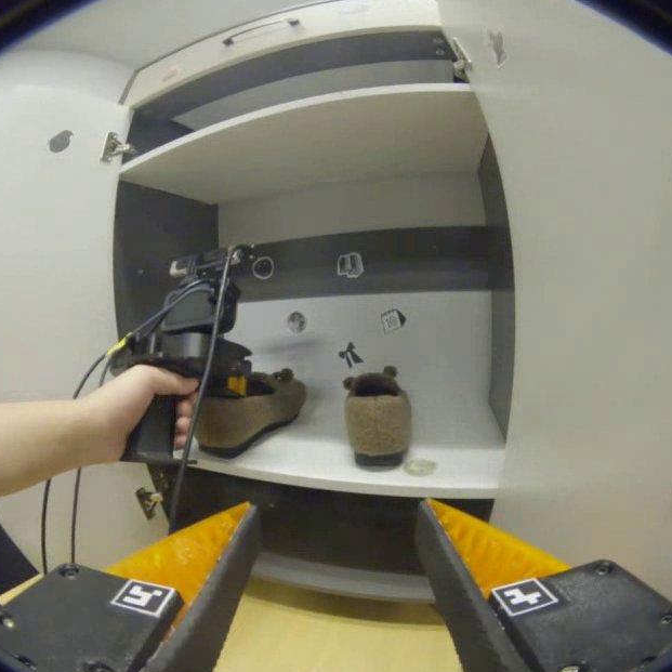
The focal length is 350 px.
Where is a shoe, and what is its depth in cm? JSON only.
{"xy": [378, 399], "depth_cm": 35.1}
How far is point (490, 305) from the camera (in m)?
0.504
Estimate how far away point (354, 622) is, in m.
0.382
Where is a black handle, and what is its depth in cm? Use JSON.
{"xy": [152, 437], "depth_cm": 27.7}
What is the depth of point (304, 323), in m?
0.599
